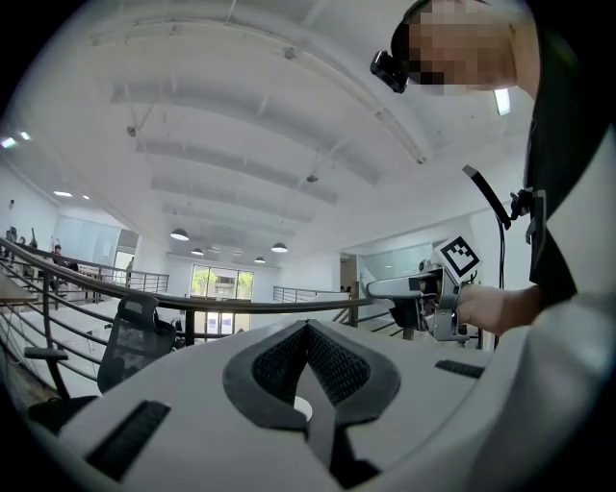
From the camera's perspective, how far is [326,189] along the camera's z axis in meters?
4.105

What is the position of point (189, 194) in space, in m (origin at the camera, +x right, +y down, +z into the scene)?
(-3.741, -1.673, 3.676)

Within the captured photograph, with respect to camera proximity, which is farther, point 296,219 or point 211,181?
point 296,219

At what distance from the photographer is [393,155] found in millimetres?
2569

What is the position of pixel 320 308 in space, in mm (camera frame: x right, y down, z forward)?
(111, 592, 1341)

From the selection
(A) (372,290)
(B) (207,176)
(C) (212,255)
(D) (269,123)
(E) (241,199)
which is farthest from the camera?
(C) (212,255)

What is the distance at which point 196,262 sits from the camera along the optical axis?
20.607 ft

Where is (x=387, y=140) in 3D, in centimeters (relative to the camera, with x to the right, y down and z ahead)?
(153.1, -208.7, 225.7)

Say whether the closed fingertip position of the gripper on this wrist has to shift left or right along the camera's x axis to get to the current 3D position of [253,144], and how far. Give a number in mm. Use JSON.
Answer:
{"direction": "left", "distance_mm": 1174}

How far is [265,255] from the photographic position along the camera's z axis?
770.8 cm

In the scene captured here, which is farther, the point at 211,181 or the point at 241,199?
the point at 241,199

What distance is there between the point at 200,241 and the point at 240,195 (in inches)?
160.06

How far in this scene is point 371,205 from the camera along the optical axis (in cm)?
352.0

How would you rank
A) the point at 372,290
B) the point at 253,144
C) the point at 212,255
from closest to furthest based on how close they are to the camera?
1. the point at 372,290
2. the point at 253,144
3. the point at 212,255

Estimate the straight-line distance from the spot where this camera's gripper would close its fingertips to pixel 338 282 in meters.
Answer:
5.028

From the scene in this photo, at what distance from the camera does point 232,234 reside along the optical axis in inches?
257.96

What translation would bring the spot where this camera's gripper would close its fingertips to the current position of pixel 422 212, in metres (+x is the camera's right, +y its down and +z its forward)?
(2.270, -0.757, 2.350)

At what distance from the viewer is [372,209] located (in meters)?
3.470

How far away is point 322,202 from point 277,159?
2106mm

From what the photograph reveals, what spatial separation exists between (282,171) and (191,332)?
369.5cm

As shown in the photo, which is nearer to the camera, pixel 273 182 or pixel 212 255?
pixel 273 182

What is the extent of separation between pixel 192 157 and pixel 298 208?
11.590 feet

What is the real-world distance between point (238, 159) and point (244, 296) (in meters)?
6.560

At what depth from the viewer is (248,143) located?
8.463ft

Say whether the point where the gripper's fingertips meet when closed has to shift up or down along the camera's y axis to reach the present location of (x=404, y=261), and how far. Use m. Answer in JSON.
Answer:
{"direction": "down", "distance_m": 0.427}

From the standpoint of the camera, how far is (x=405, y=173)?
2726 mm

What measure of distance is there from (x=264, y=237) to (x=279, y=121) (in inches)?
211.87
